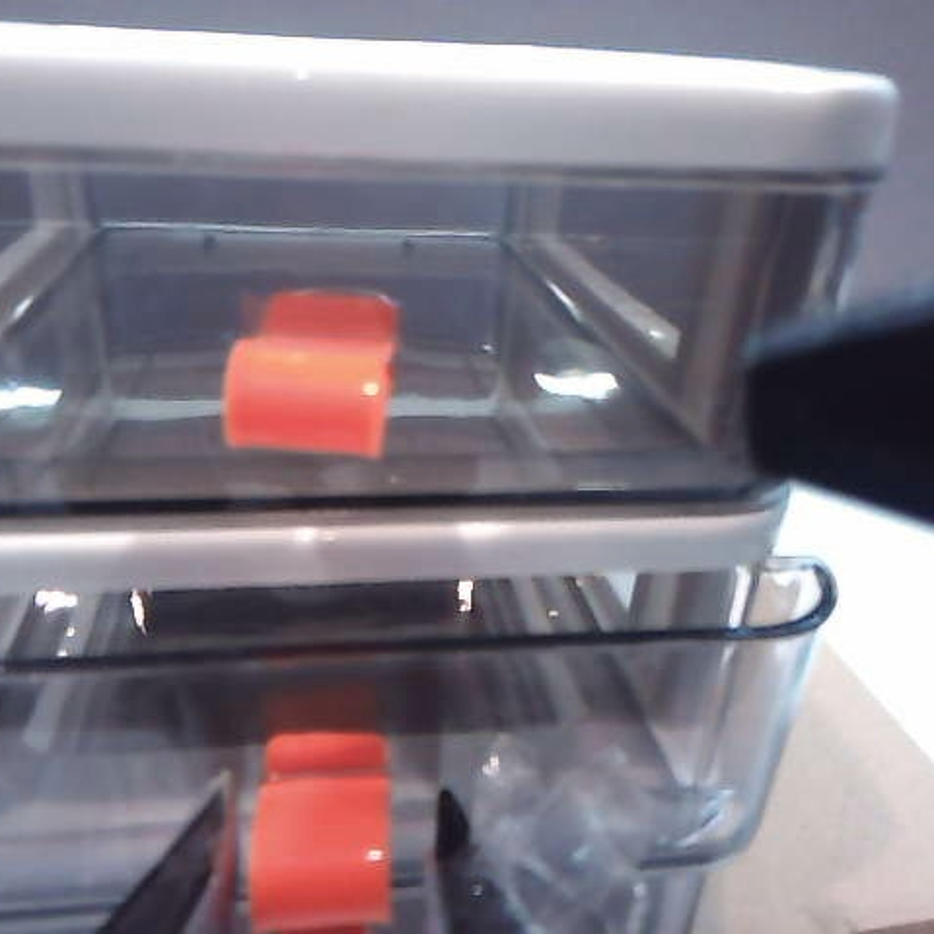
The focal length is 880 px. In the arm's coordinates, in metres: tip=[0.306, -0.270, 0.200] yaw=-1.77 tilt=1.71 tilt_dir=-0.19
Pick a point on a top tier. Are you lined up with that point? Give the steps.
Top tier: pixel (563, 351)
Going straight down, the gripper lands at: (336, 823)
Offset right in the image ~ 0.024 m
Offset up in the image ~ 0.029 m
Image right, in the arm's axes = (cos(yaw), sin(yaw)) = (cos(-1.77), sin(-1.77)) = (-0.198, -0.980)
Image up, in the arm's axes = (-sin(yaw), cos(yaw)) = (0.980, -0.198)
Move = offset right * image right + offset up * image up = 0.024 * (-0.198, -0.980) + 0.029 * (0.980, -0.198) = (0.024, -0.029) m
New position = tip + move = (0.306, -0.270) + (0.024, -0.029) = (0.330, -0.299) m
Distance to move = sqrt(0.024**2 + (-0.029)**2) = 0.038 m
Lined up (within 0.02 m)? 0.038 >= 0.02, so no
